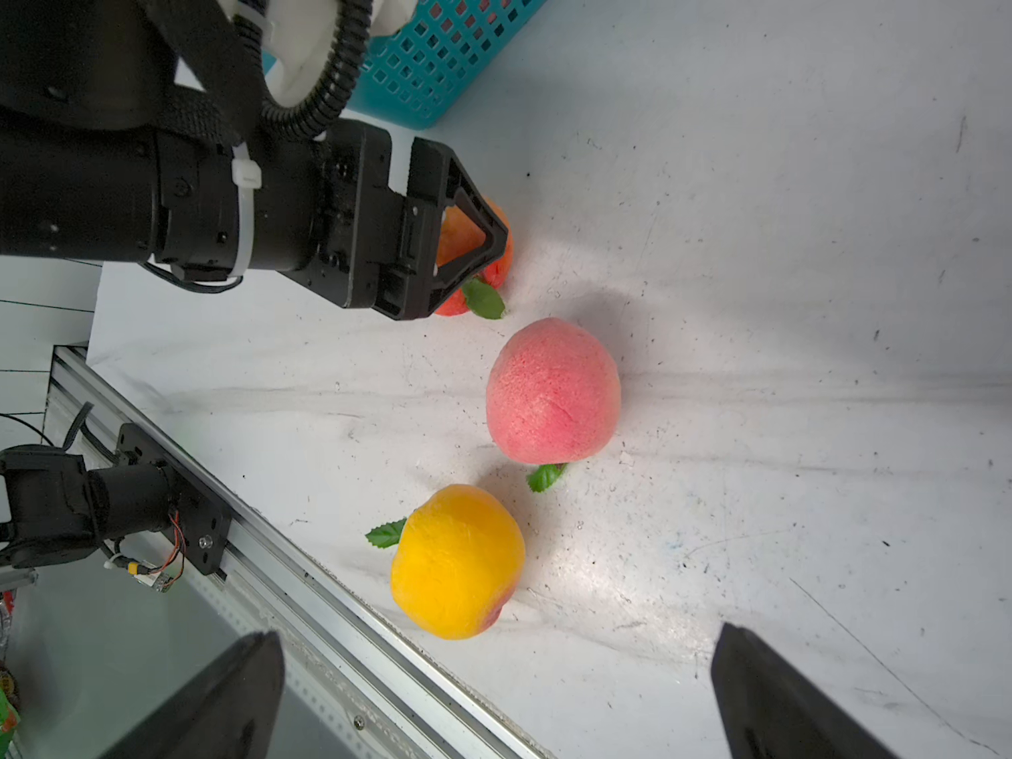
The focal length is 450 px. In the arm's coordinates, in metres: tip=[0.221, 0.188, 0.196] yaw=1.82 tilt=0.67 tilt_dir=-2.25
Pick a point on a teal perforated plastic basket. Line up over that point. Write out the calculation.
Teal perforated plastic basket: pixel (424, 65)
Spot straight below the gripper: (633, 515)
Error right in the picture ≈ -0.105 m
Error up in the picture ≈ 0.241 m
Picture right, in the arm's axes = (cos(yaw), sin(yaw)) = (cos(1.82), sin(1.82)) = (-0.247, 0.969)
Picture up, in the arm's axes = (-sin(yaw), cos(yaw)) = (-0.969, -0.247)
Move = error right · picture right + error up · picture up = -0.105 · (-0.247, 0.969) + 0.241 · (-0.969, -0.247) = (-0.208, -0.161) m
Goal = tip + move = (0.221, 0.188) + (-0.208, -0.161) = (0.013, 0.027) m
Length of the move = √((-0.208)² + (-0.161)²) = 0.263 m
Lined up before moving (within 0.02 m)? 0.263 ≥ 0.02, so no
